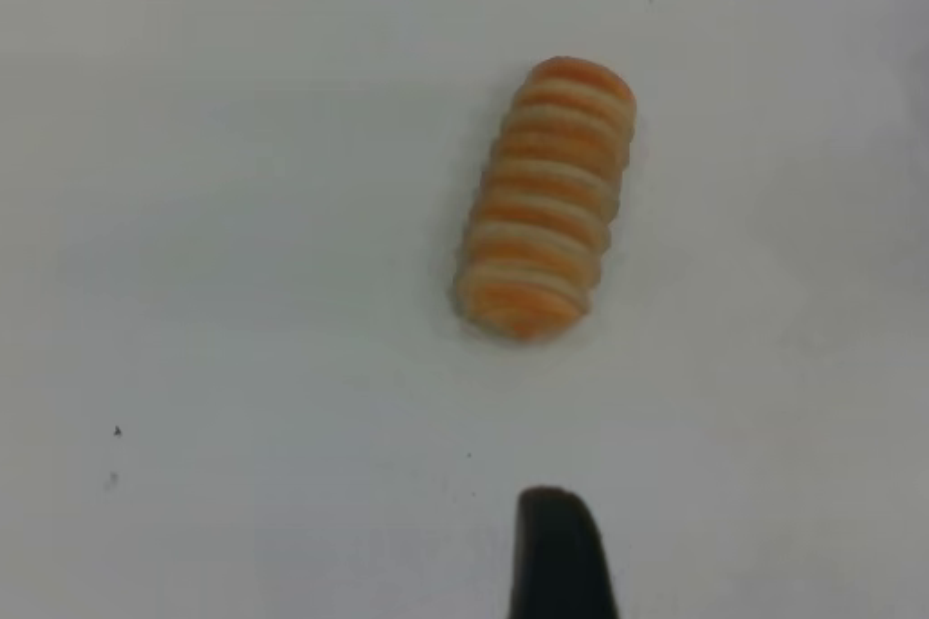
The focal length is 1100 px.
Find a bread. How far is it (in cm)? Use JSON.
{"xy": [536, 242], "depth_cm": 49.0}
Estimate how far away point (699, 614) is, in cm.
46.7
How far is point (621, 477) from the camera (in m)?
0.489
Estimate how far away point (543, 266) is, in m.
0.486
